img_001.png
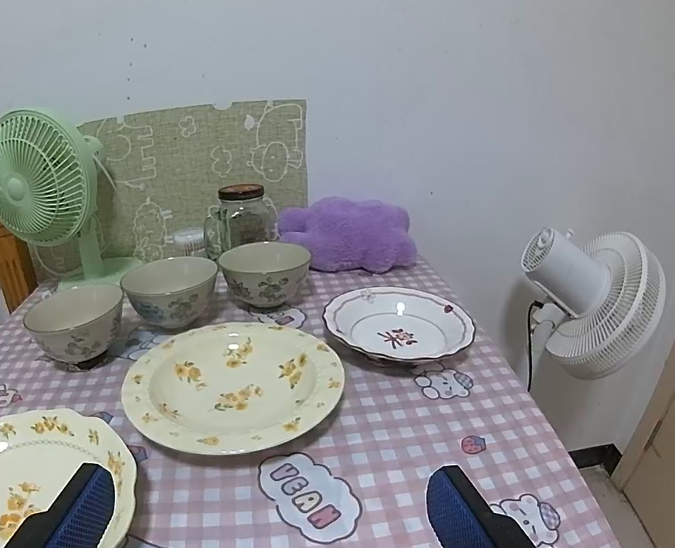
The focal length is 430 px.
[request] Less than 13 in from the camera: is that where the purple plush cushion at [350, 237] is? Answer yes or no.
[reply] No
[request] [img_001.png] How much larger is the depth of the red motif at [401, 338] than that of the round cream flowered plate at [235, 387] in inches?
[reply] 4.0 in
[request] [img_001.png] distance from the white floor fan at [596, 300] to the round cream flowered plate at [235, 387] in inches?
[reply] 24.7 in
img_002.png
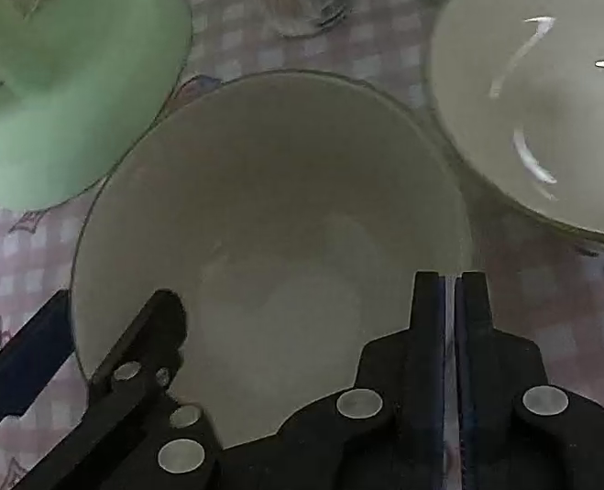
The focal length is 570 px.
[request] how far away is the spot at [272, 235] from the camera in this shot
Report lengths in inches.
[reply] 7.3 in
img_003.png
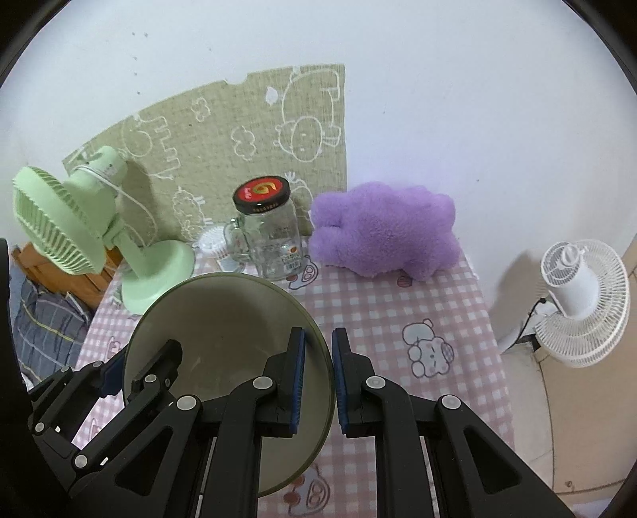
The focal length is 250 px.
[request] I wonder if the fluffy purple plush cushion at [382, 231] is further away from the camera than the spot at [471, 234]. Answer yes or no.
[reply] No
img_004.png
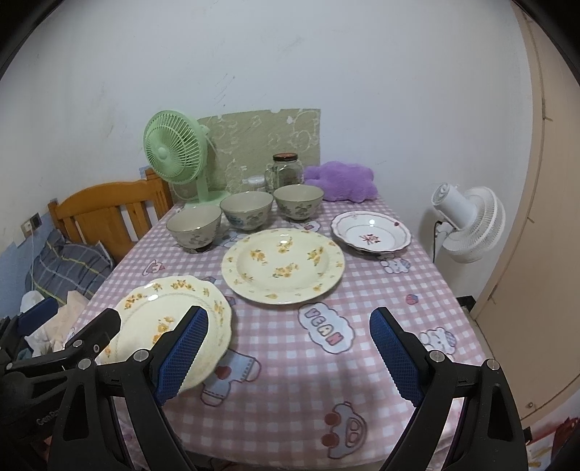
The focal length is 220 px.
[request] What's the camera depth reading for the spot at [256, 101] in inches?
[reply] 23.1 in
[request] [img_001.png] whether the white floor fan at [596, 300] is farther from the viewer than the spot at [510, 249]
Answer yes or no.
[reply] No
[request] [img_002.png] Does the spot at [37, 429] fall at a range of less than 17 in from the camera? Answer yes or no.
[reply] Yes
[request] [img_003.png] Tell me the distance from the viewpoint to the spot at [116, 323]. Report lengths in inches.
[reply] 13.2 in
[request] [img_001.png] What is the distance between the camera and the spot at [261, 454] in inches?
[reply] 13.0 in
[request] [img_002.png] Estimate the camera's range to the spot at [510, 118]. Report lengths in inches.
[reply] 7.1 in
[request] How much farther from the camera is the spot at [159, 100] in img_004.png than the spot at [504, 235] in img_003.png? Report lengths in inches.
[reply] 5.8 in
